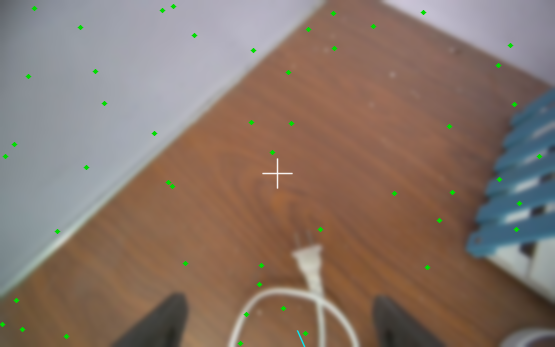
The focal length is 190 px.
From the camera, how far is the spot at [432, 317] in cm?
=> 18.8
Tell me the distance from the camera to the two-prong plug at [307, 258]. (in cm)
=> 19.2
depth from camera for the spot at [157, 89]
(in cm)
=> 22.5
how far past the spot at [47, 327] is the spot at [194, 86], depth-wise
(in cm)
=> 9.3
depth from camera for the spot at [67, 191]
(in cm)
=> 19.7
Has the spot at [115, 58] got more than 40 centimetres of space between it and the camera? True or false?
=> false
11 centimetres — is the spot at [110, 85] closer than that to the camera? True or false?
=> false
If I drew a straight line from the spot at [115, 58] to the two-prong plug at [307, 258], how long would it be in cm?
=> 25.2
